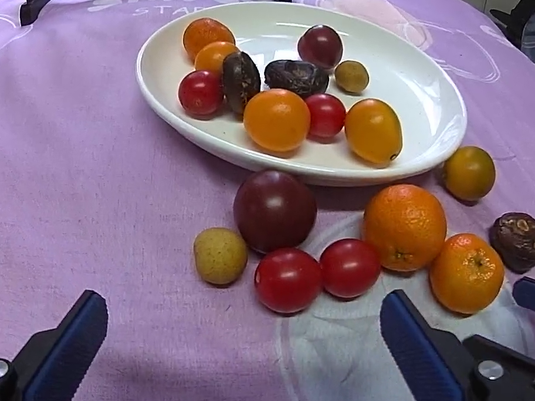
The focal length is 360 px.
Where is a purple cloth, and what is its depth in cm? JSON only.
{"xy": [18, 178], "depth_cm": 19.7}
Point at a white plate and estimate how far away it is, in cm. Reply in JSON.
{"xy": [425, 98], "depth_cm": 27.2}
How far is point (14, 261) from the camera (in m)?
0.16
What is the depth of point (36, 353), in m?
0.07
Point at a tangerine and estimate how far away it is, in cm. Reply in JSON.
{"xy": [406, 220], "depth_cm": 15.8}
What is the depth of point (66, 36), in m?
0.32
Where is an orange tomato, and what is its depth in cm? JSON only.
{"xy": [276, 117], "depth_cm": 19.8}
